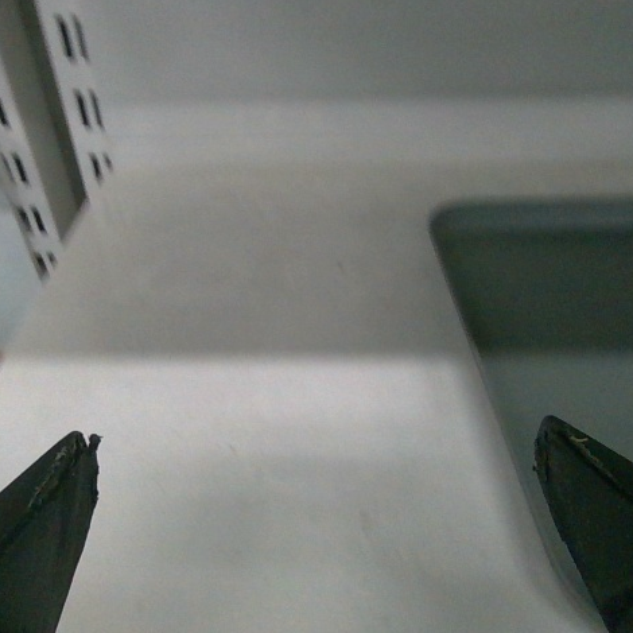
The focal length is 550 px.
What's the distance between the gripper's fingertips and the white shelf board at (267,446)?
1: 14 centimeters
2: 8 centimeters
3: 5 centimeters
1: 14 centimeters
